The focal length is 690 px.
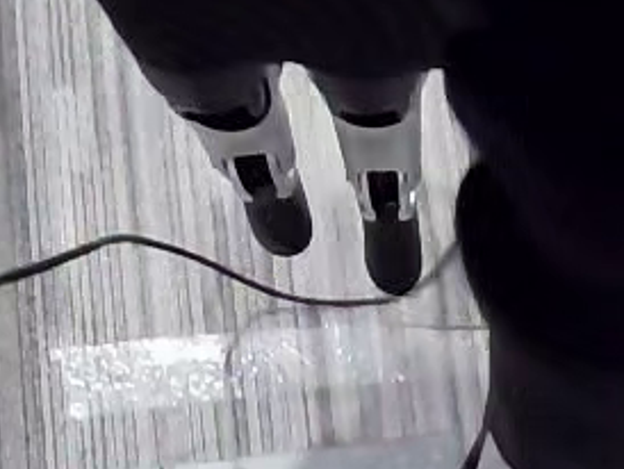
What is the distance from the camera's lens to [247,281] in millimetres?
606

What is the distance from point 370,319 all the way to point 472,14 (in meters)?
0.536

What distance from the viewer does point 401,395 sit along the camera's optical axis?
0.577 meters

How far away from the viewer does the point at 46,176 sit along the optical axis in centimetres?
62.8

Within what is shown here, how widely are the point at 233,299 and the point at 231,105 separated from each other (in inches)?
17.94

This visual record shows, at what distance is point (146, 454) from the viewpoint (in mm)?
559

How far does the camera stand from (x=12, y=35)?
66.8cm

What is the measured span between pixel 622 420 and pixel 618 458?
0.016 meters

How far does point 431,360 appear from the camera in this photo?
588 millimetres

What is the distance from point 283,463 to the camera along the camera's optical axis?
556 millimetres

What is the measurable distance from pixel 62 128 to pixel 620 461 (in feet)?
1.901

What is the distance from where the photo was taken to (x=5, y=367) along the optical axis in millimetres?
581

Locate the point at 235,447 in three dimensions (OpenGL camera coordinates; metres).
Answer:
(-0.063, -0.171, -0.561)

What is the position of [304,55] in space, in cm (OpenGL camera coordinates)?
(0.0, 2.6, -11.5)

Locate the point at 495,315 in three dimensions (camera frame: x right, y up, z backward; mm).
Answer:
(34, -15, -128)

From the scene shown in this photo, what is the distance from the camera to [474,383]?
0.583 metres
